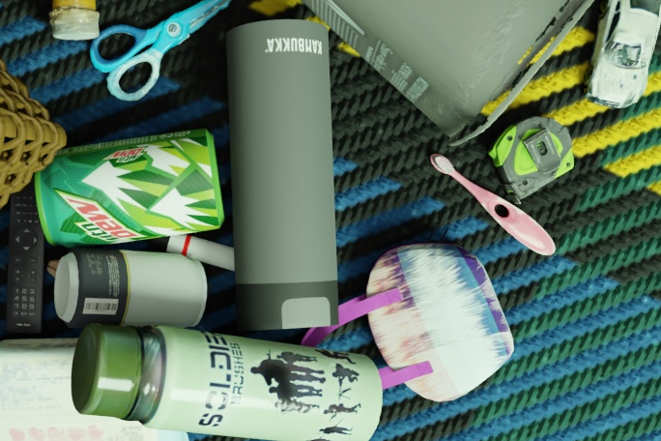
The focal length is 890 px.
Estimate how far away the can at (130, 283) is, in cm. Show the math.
Opposite edges: (53, 288), (207, 288)
Actual size across the line of sight ≈ 12.6 cm
Size in pixels = 207 - 53 = 154 px
Distance = focal length × actual size / size in pixels = 890 × 12.6 / 154 = 72.8 cm
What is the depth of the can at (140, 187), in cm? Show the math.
Opposite edges: (35, 203), (219, 177)
Actual size across the line of sight ≈ 15.2 cm
Size in pixels = √((219 - 35)² + (203 - 177)²) = 186 px
Distance = focal length × actual size / size in pixels = 890 × 15.2 / 186 = 72.7 cm
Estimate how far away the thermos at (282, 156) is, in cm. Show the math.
Opposite edges: (280, 18), (289, 328)
Actual size across the line of sight ≈ 24.9 cm
Size in pixels = √((289 - 280)² + (328 - 18)²) = 310 px
Distance = focal length × actual size / size in pixels = 890 × 24.9 / 310 = 71.5 cm
